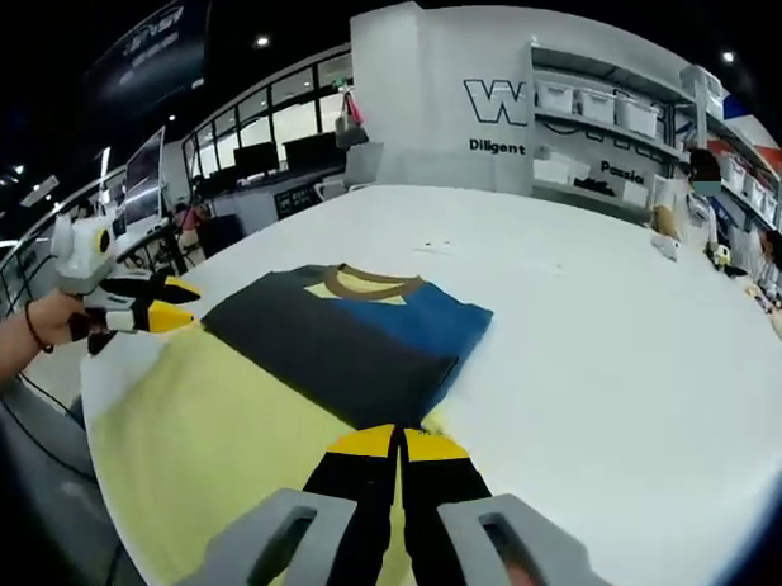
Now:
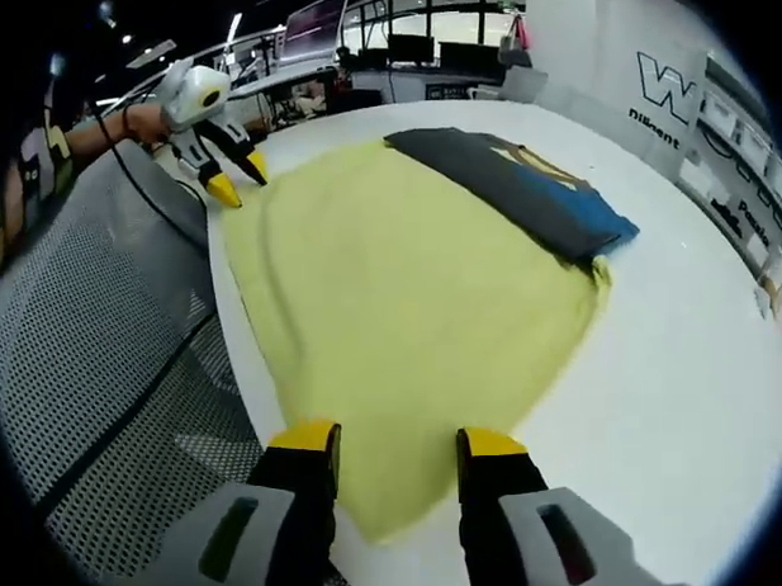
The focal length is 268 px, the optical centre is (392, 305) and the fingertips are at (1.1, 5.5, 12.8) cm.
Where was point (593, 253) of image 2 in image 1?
[424, 410]
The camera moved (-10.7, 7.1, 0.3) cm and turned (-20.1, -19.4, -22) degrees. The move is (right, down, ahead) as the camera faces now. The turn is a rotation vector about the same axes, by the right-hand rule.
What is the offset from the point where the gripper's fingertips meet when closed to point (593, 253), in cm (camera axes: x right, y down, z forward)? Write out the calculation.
Match in image 1: (424, 410)
Lens distortion: too large to triangulate
Depth ≈ 18.4 cm
Right of the camera ≈ 17.8 cm
Down from the camera ≈ -4.6 cm
Offset = (right, down, depth) - fingertips = (17.8, -4.6, 18.4) - (1.1, 5.5, 12.8) = (16.7, -10.1, 5.6) cm
Between the fingers? no
